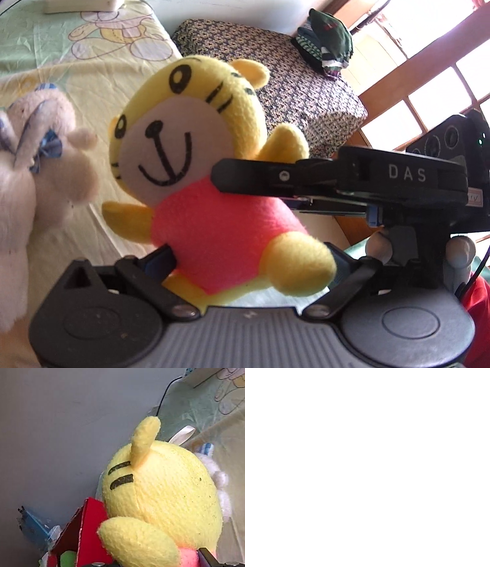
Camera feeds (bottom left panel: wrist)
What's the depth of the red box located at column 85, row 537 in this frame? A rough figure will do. About 41 cm.
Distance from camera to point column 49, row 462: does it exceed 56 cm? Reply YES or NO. YES.
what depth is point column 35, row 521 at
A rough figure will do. About 119 cm.
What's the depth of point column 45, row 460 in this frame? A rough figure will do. About 99 cm.
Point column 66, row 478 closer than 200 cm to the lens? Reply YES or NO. YES.
